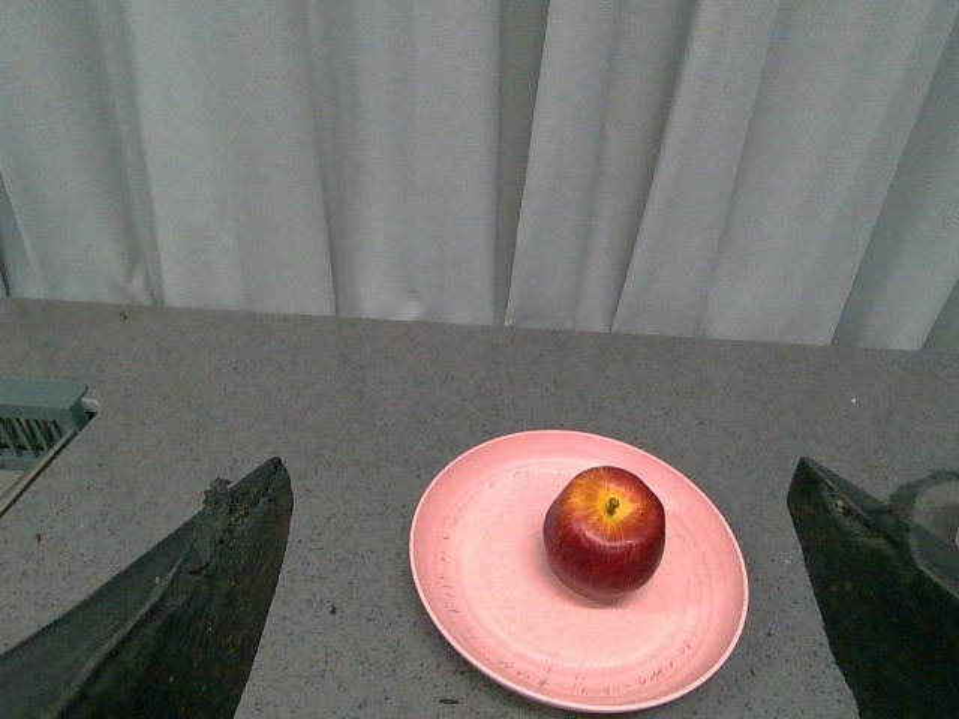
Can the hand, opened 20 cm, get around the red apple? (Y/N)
Y
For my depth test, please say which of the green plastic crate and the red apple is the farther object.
The green plastic crate
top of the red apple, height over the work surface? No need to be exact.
Approximately 8 cm
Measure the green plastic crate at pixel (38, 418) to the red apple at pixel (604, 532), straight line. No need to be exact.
Approximately 52 cm
